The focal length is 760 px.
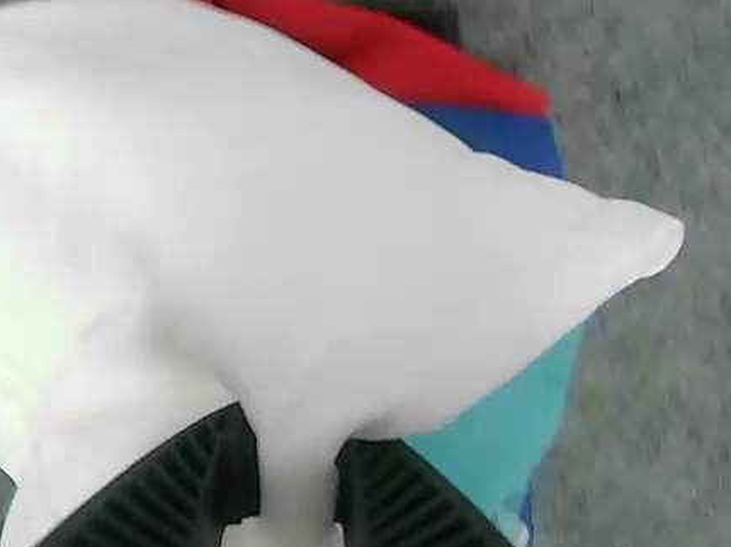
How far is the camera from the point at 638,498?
30.2 cm

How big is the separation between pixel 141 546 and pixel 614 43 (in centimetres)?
29.5

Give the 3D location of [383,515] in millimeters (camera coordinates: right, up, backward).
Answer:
(2, -33, -103)

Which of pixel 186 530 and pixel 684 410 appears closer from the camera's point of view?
pixel 186 530

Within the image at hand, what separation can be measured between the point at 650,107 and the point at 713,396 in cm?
12.0

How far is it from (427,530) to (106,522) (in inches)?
1.62

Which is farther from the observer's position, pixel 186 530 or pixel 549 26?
pixel 549 26

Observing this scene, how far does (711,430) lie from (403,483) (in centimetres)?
24.3

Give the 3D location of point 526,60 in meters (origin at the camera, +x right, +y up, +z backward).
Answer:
(0.065, 0.086, -0.317)

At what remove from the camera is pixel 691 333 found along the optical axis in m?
0.31

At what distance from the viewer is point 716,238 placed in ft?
1.05

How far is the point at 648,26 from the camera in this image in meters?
0.33

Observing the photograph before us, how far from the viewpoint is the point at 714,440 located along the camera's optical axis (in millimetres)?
310

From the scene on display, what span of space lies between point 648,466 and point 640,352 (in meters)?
0.04

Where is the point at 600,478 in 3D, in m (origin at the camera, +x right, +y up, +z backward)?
(0.092, -0.080, -0.300)

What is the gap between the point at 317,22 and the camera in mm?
256

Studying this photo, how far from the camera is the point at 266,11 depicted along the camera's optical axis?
252mm

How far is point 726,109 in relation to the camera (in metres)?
0.33

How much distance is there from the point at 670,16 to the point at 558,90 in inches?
2.38

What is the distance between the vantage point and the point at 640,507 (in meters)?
0.30

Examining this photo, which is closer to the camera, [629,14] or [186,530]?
[186,530]
